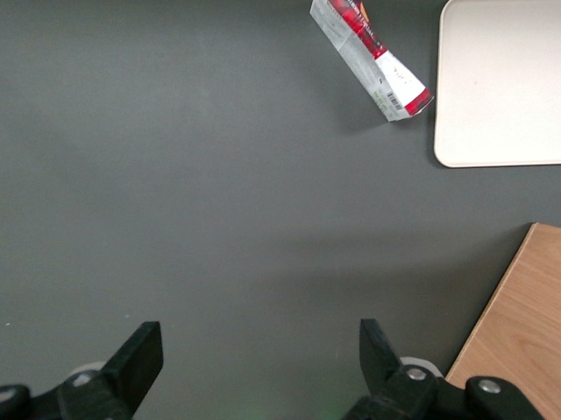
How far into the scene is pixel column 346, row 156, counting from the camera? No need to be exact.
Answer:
57 cm.
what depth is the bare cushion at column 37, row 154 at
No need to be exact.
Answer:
No bare cushion in this image.
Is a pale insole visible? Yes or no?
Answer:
No.
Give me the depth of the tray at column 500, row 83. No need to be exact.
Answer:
55 cm.
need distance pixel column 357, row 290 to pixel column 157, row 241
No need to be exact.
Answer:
36 cm.
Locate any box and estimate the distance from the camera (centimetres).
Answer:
column 373, row 60, 45 cm
